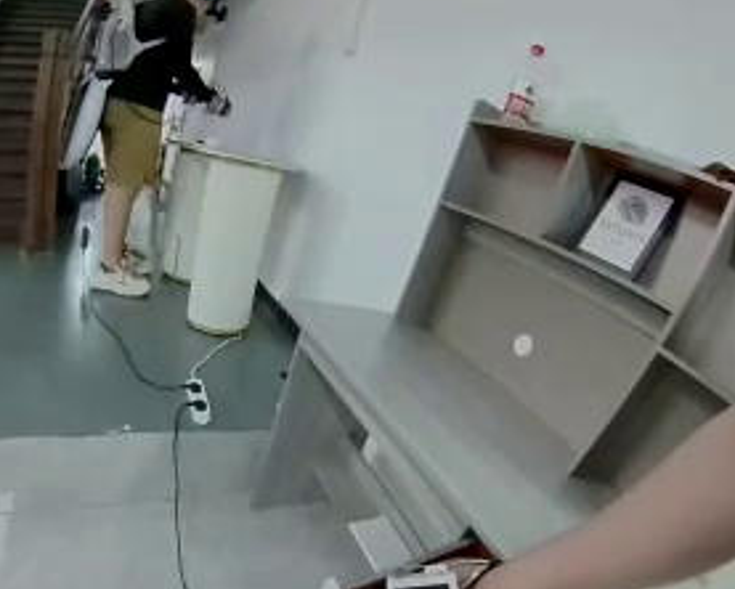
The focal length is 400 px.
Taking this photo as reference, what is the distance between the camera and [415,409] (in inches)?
27.26

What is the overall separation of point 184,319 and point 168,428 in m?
0.825

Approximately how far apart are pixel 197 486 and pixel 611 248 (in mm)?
1285

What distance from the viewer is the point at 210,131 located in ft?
12.055

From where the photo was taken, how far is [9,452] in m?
0.741

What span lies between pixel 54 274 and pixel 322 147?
1.482m

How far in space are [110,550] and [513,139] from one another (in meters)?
1.527

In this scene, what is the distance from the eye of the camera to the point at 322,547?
1.113 metres

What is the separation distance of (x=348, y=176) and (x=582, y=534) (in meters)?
1.619

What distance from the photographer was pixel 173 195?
2092 mm

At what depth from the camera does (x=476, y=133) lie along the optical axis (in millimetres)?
1059

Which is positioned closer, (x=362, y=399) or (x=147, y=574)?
(x=362, y=399)

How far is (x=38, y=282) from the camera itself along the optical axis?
1653 millimetres

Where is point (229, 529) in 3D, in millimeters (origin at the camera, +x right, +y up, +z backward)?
(-427, -717, -1047)

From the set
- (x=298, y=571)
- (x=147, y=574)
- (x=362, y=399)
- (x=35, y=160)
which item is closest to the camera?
(x=362, y=399)

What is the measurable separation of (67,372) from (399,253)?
1176 millimetres

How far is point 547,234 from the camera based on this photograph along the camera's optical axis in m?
0.850

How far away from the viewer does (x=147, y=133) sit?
5.583 ft

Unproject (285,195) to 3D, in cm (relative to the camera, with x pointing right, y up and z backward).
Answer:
(-42.2, 54.1, -220.2)

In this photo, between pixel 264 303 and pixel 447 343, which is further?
pixel 264 303

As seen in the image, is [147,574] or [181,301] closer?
[147,574]

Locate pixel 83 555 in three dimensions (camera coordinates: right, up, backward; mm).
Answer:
(-780, -665, -757)

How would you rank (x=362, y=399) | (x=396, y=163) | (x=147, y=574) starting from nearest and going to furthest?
(x=362, y=399) → (x=147, y=574) → (x=396, y=163)
